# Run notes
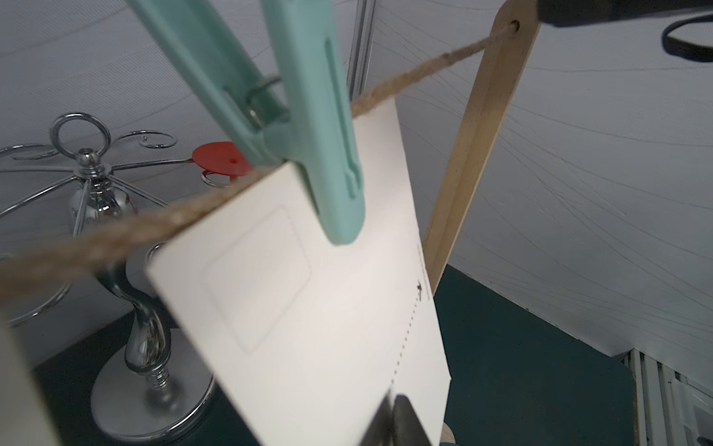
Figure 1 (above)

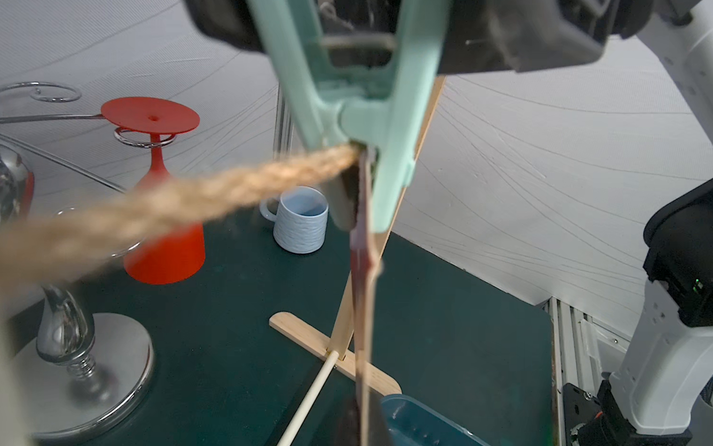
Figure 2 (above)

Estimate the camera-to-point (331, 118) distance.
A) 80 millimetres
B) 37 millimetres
A) 80 millimetres
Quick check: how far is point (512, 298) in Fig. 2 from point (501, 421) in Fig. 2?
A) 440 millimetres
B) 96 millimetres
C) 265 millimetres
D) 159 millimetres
C) 265 millimetres
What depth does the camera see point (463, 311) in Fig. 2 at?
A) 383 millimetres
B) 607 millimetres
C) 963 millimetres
B) 607 millimetres
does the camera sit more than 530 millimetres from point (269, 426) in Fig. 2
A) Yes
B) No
B) No
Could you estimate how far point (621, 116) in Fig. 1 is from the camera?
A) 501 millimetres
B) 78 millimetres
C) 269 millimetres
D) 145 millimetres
A) 501 millimetres
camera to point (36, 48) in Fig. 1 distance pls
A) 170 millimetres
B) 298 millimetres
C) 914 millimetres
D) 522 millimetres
B) 298 millimetres
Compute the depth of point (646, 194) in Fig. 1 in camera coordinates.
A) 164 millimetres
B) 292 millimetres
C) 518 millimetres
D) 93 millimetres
C) 518 millimetres
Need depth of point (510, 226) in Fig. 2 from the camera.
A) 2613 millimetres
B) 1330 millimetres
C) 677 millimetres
C) 677 millimetres
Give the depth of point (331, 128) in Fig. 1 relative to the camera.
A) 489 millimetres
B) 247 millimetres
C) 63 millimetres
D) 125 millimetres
C) 63 millimetres
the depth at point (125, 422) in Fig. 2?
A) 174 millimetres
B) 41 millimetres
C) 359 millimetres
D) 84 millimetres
C) 359 millimetres
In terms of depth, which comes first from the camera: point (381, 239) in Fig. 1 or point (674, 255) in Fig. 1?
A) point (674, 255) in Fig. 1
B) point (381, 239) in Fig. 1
B) point (381, 239) in Fig. 1
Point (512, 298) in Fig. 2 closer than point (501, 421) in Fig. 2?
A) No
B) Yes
A) No
